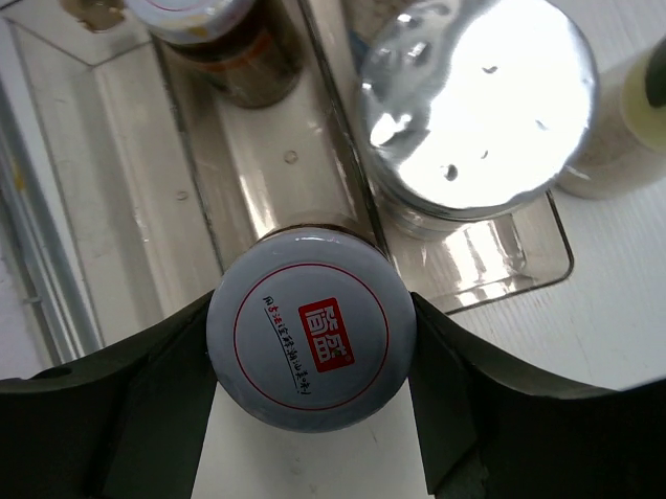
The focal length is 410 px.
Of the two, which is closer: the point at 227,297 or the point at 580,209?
the point at 227,297

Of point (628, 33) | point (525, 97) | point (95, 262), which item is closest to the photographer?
point (525, 97)

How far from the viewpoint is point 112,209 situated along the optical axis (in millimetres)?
282

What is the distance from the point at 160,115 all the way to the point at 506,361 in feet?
0.887

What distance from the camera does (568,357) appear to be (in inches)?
9.25

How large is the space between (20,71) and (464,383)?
36.6 centimetres

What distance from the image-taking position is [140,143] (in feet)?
0.916

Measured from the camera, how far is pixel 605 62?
0.233 meters

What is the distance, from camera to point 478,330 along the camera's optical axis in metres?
0.243

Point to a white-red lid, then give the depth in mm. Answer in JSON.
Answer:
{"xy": [312, 344], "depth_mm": 111}

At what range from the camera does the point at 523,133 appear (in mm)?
95

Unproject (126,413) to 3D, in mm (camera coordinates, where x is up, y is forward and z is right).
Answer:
(-30, 74, -38)

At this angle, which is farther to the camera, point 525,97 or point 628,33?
point 628,33

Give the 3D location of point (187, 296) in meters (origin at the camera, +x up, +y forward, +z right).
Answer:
(-0.031, 0.272, -0.097)

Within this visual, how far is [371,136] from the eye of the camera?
102 mm

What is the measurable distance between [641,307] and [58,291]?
376 mm

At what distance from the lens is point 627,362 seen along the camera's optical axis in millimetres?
230

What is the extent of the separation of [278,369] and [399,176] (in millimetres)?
61
